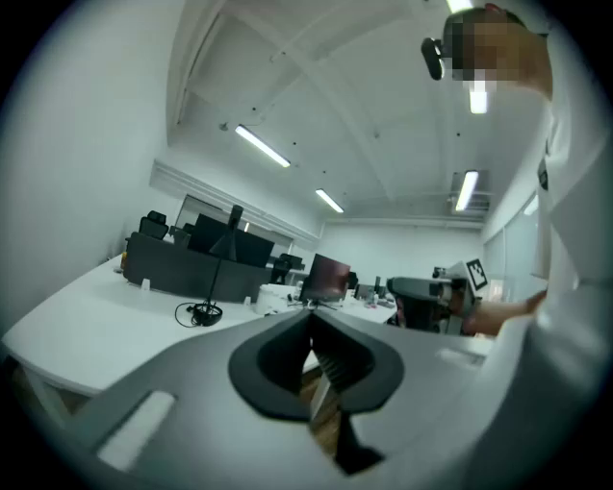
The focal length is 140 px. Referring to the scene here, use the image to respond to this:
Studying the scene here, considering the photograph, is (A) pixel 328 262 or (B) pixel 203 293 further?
(A) pixel 328 262

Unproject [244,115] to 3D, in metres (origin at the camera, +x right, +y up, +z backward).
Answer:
(-1.205, 2.512, -2.110)

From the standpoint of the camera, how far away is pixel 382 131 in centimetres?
192.4

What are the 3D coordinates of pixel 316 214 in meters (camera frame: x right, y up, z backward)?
(0.374, 1.182, -5.543)

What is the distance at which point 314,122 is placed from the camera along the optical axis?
2.170 metres

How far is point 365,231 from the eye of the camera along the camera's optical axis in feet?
15.025

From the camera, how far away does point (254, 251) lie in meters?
1.096

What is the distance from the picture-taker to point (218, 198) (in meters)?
3.059

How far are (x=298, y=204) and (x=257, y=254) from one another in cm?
400.3

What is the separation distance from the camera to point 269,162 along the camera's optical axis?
141.29 inches

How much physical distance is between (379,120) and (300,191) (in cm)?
333.8

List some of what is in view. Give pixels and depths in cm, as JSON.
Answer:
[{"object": "thin black lamp", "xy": [233, 221], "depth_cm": 55.9}]

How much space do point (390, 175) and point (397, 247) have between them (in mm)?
2070

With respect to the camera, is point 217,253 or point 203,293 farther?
point 203,293

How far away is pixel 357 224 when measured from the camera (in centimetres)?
480.2

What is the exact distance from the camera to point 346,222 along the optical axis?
16.074 feet

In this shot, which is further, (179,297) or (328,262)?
(328,262)

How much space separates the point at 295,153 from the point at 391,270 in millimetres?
4037
